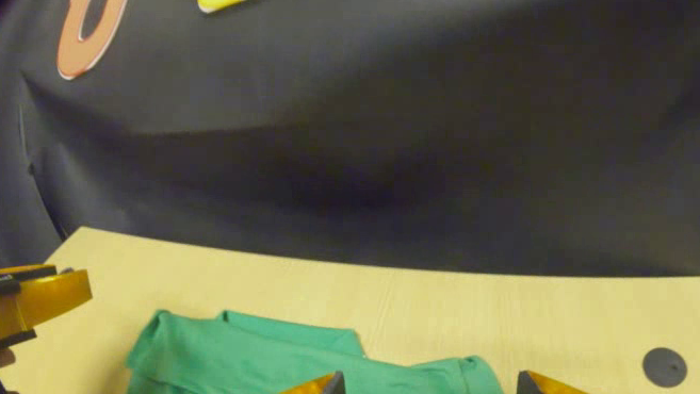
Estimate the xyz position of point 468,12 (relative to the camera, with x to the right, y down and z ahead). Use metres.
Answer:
(0.082, -0.171, 0.224)

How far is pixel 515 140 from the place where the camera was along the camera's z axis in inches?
10.79

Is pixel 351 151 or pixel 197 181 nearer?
pixel 351 151

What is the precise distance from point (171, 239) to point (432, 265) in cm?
46.0

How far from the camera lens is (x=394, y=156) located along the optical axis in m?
0.325

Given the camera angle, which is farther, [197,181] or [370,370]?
[197,181]

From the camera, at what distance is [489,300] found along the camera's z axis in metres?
0.310

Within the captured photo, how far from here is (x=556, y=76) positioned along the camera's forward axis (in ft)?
0.746

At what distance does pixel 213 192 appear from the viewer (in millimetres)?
444

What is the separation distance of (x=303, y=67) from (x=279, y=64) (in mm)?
27

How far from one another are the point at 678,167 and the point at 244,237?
540mm

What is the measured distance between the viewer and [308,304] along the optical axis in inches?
13.43

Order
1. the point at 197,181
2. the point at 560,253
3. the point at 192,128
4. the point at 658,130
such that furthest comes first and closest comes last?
the point at 197,181
the point at 192,128
the point at 560,253
the point at 658,130

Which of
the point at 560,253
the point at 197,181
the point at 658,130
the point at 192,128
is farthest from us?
the point at 197,181

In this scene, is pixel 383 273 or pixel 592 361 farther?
pixel 383 273

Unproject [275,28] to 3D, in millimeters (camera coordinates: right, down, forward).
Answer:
(-82, -185, 291)

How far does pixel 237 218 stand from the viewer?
0.457 meters

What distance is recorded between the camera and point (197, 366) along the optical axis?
26.7 centimetres

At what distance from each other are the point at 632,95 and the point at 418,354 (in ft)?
1.062

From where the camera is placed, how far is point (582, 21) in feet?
0.620

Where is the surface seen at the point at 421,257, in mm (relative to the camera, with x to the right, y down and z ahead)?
(82, 79, 386)

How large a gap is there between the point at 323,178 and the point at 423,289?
171 millimetres

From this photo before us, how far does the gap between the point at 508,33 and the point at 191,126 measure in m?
0.365
